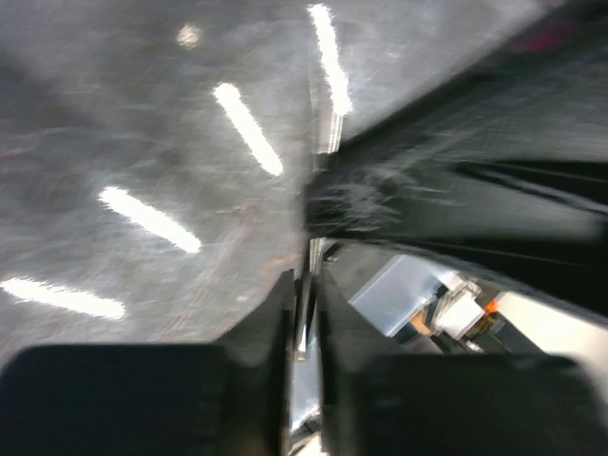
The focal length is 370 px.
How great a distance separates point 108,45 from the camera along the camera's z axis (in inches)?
3.49

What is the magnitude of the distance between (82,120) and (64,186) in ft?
0.069

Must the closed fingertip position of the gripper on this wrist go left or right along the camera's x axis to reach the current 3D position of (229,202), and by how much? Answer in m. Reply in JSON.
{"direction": "left", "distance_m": 0.032}

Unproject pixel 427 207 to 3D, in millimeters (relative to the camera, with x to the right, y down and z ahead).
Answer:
(26, -5, 83)

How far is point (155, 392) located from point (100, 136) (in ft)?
0.304

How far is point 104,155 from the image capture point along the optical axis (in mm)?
107

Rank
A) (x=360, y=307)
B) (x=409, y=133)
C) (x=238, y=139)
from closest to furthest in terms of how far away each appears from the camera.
(x=409, y=133) → (x=238, y=139) → (x=360, y=307)

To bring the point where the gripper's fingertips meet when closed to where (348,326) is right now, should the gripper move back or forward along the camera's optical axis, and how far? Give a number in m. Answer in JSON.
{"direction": "back", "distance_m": 0.060}

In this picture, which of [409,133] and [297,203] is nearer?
[409,133]

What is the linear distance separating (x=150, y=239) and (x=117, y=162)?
0.127 feet

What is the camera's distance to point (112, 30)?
0.087 meters

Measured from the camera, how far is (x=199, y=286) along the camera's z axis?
0.184m

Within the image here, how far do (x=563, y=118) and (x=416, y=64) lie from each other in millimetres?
131

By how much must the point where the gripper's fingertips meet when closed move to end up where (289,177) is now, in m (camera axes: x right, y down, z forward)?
(-0.008, -0.043, 0.025)

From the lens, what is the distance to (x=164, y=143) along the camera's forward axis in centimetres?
11.7

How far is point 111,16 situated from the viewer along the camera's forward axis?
85 mm

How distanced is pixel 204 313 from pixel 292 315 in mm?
123

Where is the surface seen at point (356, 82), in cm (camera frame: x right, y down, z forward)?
(2.0, -6.4, 16.1)

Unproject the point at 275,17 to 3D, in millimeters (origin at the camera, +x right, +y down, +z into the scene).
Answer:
(-11, -65, 114)

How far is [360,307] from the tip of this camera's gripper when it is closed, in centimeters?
29.3

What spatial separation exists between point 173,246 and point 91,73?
0.252ft

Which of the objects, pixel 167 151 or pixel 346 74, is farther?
pixel 346 74

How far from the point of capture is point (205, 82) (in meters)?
0.113

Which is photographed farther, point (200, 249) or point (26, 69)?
point (200, 249)

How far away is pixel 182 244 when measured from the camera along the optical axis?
0.511ft

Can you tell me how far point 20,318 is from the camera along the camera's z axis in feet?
0.409

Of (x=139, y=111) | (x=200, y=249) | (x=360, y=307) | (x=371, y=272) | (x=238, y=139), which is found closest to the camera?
(x=139, y=111)
